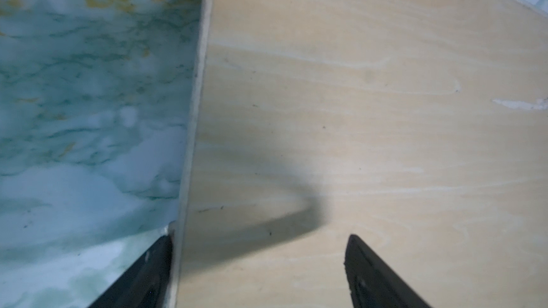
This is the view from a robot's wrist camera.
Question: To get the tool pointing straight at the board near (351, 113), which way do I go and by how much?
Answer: Right 48 mm / up 46 mm

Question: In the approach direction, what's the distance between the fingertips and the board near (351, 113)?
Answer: 36 mm

